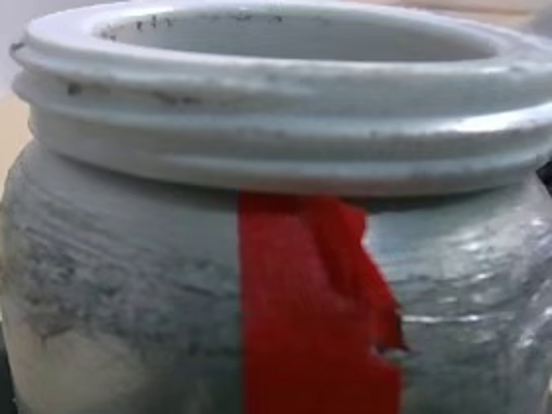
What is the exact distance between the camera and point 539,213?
0.06 meters

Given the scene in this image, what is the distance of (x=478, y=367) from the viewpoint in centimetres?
5.7

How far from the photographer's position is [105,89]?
5.5cm

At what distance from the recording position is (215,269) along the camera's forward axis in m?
0.05

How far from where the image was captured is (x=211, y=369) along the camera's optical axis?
2.11 inches

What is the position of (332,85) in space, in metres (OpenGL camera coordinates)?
(0.004, 0.008, -0.054)

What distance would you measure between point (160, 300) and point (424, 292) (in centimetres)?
1.9

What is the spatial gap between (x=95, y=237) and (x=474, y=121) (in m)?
0.03

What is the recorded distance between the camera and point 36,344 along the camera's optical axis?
5.8cm

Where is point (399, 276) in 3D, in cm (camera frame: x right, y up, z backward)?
(0.8, -0.5, -5.6)

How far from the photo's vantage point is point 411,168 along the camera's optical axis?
57mm

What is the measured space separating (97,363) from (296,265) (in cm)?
1.6

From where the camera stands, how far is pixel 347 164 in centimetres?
5.5

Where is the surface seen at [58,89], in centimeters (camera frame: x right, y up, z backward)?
(-1.6, 0.9, -5.7)

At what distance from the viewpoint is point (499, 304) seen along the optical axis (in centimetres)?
5.9
